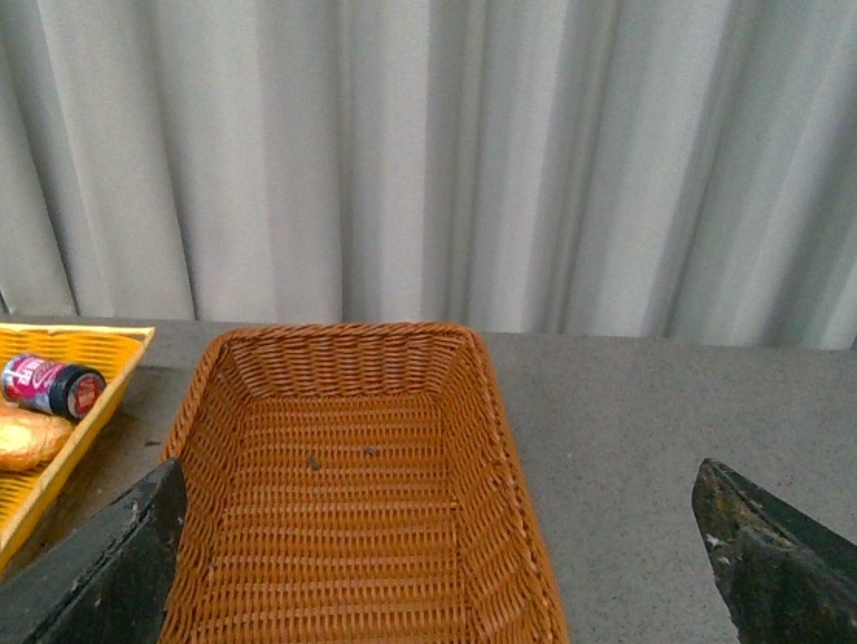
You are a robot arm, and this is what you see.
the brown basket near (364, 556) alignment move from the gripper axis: 17 mm to the left, 259 mm down
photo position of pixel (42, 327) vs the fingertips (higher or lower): higher
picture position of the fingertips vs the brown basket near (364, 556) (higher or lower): higher
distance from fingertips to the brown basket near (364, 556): 330 mm
